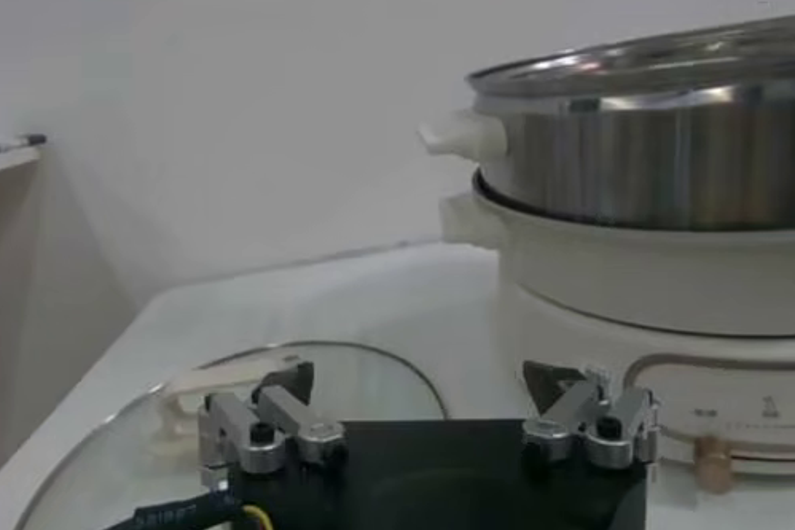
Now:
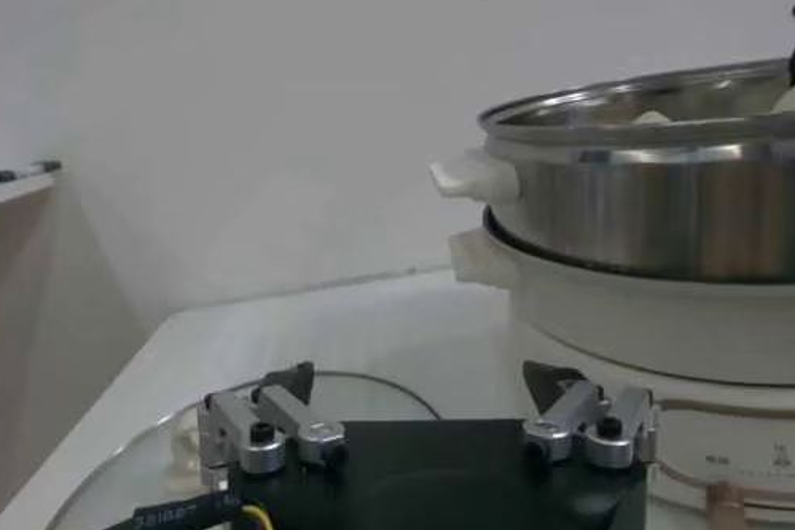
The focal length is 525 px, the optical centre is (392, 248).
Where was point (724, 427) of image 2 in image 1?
[713, 380]
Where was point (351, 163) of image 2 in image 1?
[341, 134]
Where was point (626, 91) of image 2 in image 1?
[618, 55]
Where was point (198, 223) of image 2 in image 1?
[187, 197]
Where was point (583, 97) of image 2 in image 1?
[574, 62]
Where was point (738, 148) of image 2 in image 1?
[730, 90]
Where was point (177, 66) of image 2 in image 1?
[162, 34]
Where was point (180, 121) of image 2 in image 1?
[167, 92]
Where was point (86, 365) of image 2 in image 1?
[77, 341]
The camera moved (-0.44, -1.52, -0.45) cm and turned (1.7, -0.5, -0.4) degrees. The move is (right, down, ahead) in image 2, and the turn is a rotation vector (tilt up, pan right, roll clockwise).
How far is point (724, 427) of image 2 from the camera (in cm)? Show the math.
In image 1: (713, 380)
Lens distortion: small
With the camera's turn undone = (713, 380) rotated by (-1.7, 0.5, 0.4) degrees = (721, 400)
Parallax in y = 400 - 427 = -27 px
Pixels from centre = 400 - 248 = 152 px
Depth = (focal length * move down - pixels from centre * move ahead) / parallax = (525 * (-1.52) - 152 * (-0.45)) / (-27) = (-798 - (-68.4)) / (-27) = -729.6 / (-27) = 27.0 cm
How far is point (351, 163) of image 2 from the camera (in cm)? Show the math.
In image 1: (341, 134)
Lens distortion: small
With the camera's turn undone = (341, 134) rotated by (-1.7, 0.5, 0.4) degrees = (347, 150)
Parallax in y = 150 - 163 = -13 px
Pixels from centre = 150 - 248 = -98 px
Depth = (focal length * move down - pixels from centre * move ahead) / parallax = (525 * (-1.52) - (-98) * (-0.45)) / (-13) = (-798 - 44.1) / (-13) = -842.1 / (-13) = 64.8 cm
